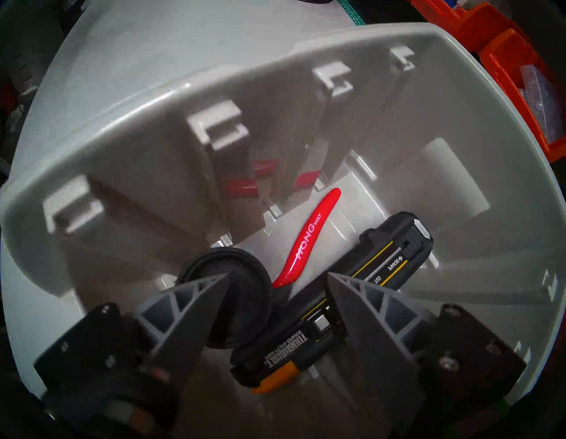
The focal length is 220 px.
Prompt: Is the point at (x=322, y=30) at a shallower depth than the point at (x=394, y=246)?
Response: no

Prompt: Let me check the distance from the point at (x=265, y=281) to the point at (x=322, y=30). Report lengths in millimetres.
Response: about 330 millimetres

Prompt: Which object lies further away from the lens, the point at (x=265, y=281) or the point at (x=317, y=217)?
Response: the point at (x=317, y=217)

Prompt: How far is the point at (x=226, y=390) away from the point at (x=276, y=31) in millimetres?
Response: about 375 millimetres

